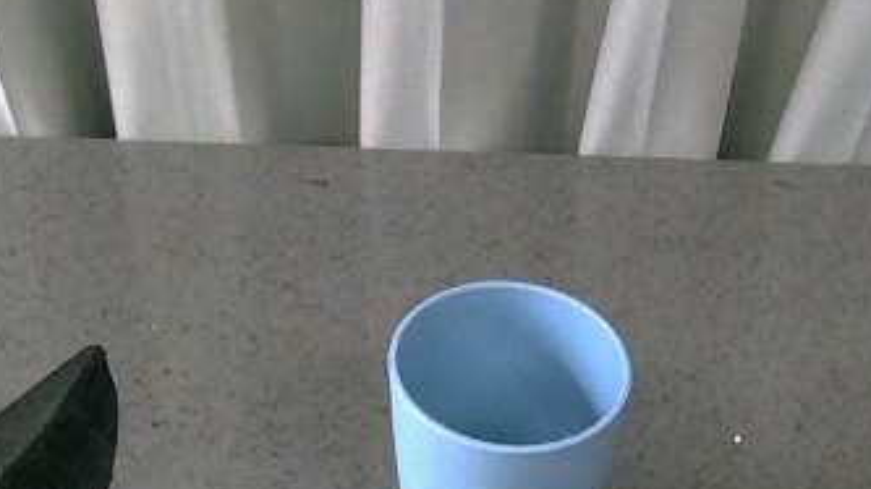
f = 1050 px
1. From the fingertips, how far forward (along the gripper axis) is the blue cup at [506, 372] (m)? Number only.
0.222
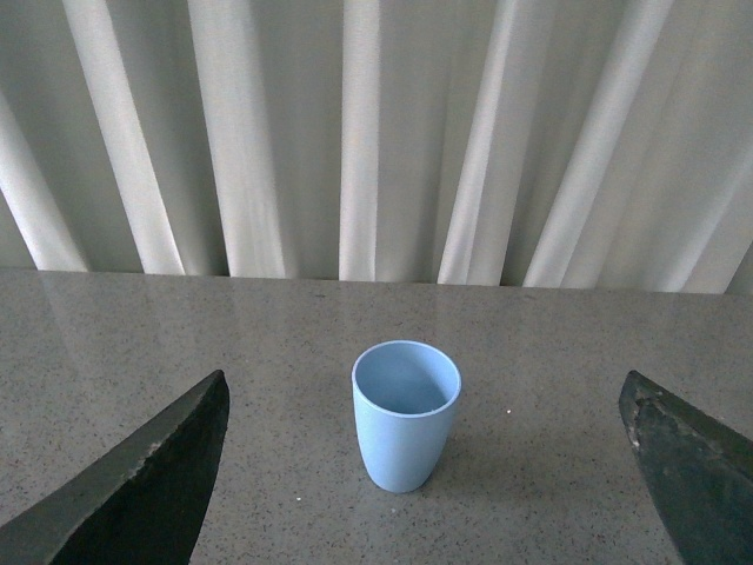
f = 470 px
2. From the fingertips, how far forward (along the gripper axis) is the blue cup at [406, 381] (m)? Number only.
0.223
